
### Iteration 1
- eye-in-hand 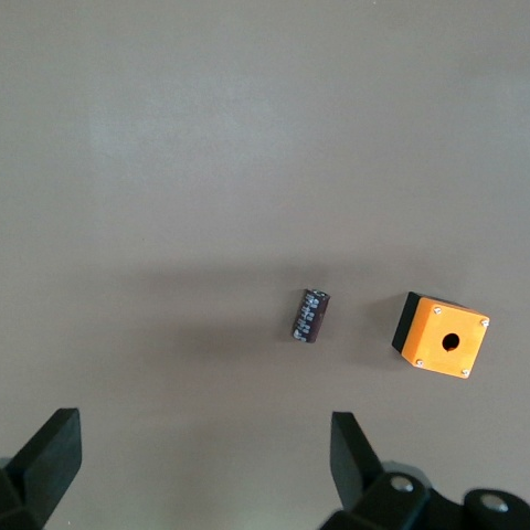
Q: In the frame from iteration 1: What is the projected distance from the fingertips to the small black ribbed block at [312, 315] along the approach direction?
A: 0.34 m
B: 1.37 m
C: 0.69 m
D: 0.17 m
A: A

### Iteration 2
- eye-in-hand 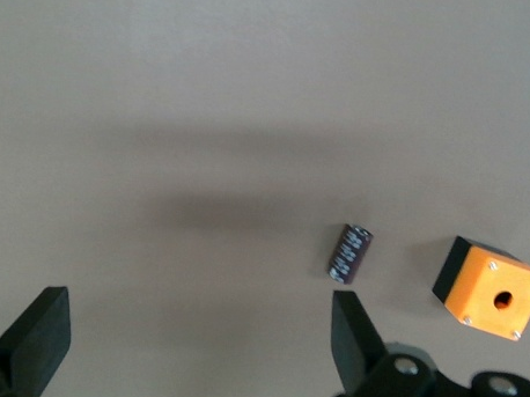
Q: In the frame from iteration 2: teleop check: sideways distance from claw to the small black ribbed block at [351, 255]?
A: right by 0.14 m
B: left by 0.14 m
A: A

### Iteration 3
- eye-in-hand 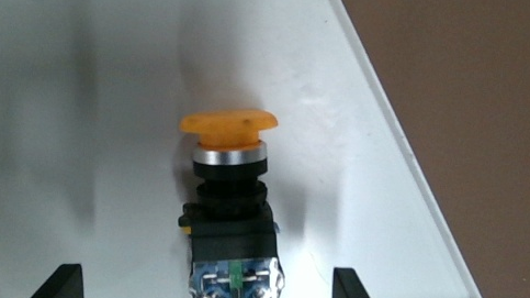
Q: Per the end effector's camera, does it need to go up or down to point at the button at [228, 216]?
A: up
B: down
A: A
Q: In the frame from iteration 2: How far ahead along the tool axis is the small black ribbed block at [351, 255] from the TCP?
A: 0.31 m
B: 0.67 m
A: A

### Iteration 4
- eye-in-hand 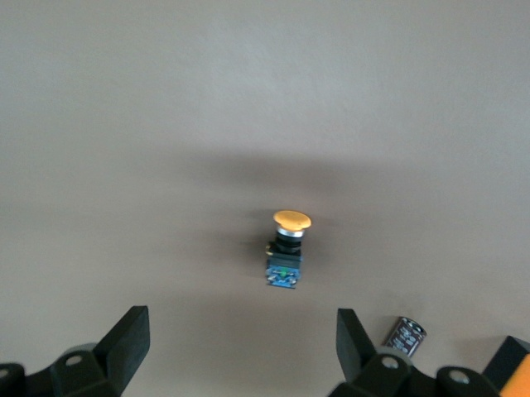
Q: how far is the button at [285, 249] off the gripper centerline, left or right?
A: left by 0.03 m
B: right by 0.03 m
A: B
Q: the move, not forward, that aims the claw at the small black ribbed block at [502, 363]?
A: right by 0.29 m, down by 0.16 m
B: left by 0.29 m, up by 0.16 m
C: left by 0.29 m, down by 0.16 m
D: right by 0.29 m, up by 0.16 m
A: A
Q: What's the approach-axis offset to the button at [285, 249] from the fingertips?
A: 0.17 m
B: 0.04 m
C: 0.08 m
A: A
